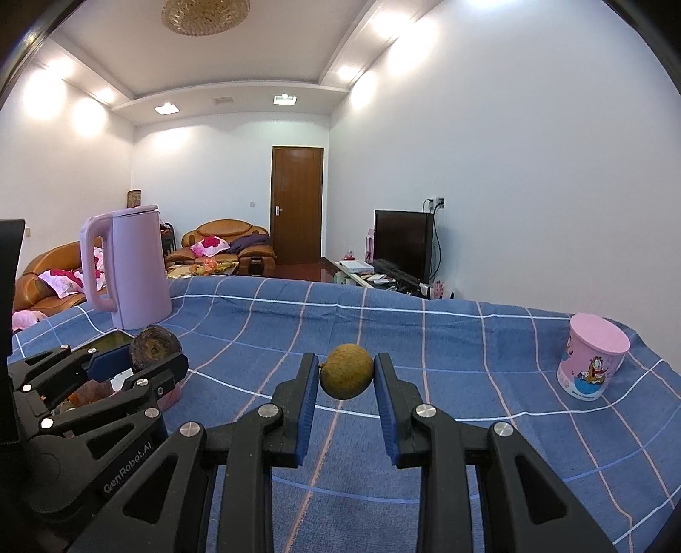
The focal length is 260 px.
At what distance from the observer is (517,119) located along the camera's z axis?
2.764 feet

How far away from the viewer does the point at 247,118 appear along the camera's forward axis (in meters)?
3.484

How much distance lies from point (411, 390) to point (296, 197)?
4.437 m

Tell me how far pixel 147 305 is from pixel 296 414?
1.476ft

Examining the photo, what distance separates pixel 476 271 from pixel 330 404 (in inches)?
52.18

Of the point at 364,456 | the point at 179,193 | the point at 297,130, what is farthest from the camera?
the point at 297,130

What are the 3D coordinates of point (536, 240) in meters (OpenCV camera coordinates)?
(0.852, -0.231, 0.909)

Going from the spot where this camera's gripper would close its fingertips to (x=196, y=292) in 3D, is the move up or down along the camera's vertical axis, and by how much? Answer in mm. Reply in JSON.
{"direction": "up", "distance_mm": 37}

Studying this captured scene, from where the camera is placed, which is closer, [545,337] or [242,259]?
[545,337]

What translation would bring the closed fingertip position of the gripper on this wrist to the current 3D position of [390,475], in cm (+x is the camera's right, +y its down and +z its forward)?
(3.5, 10.4, 3.3)

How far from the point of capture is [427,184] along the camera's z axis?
5.457ft

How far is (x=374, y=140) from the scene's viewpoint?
2.384m

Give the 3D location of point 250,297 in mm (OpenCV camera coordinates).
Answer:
(-155, 7, 418)

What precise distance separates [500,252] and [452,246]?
39.1cm

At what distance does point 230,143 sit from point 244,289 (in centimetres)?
429.3

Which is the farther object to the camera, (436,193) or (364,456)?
(436,193)

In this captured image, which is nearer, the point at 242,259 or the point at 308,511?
the point at 308,511

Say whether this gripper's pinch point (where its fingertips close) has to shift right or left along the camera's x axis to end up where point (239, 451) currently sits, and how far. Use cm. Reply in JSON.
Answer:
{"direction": "left", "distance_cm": 2.9}

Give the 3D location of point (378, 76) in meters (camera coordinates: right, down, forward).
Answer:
(0.376, -2.327, 2.078)

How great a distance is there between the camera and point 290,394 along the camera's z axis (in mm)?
89

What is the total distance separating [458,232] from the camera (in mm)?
1426

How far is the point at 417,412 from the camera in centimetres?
7.5

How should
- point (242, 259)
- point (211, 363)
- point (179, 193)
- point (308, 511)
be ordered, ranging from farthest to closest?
point (179, 193), point (242, 259), point (211, 363), point (308, 511)

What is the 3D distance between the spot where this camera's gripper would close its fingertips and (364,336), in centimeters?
23.1

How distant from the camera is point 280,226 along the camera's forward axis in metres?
4.169

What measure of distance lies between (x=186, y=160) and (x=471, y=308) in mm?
4639

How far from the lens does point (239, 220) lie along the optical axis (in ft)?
12.337
